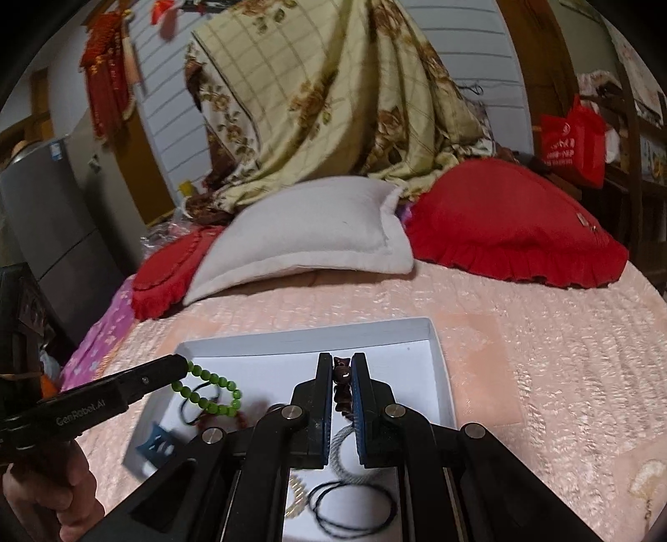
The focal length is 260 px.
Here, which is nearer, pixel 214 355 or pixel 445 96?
pixel 214 355

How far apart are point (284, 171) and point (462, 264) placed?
0.730m

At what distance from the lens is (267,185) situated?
2.585ft

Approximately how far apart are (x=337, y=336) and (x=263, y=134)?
0.891 meters

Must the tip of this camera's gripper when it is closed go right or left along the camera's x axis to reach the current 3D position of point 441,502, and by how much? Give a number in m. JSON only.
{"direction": "right", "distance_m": 0.022}

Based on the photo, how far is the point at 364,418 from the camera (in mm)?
75

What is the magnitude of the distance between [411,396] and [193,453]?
0.195 meters

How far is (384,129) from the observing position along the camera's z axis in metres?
0.689

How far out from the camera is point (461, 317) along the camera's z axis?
0.261m

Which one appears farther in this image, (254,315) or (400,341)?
(254,315)

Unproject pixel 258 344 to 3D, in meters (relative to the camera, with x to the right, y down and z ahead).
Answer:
(-0.092, 0.057, 0.294)

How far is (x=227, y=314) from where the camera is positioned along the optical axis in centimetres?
40.1

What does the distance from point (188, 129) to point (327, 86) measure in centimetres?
72.2

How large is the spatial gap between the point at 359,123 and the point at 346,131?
0.219ft

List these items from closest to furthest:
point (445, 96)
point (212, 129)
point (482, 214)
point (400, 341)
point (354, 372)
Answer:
point (354, 372), point (400, 341), point (482, 214), point (445, 96), point (212, 129)

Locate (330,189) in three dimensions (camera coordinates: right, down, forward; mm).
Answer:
(-8, -181, 414)

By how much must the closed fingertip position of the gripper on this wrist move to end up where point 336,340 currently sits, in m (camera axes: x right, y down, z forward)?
(-0.001, 0.011, 0.142)

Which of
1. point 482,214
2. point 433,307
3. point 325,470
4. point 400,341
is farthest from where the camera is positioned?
point 482,214

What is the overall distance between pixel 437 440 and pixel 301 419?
1.71 inches

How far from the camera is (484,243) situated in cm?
31.0

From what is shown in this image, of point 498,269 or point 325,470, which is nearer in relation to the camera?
point 325,470

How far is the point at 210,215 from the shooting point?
82.5cm

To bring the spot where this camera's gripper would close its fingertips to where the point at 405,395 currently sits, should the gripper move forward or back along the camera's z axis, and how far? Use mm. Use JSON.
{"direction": "forward", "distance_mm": 85}

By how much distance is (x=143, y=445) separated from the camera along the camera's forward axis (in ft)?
0.635

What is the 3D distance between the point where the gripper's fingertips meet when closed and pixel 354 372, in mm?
24

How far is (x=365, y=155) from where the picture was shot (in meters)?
0.780

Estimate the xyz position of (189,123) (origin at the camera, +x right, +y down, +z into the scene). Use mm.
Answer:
(-698, -822, 869)
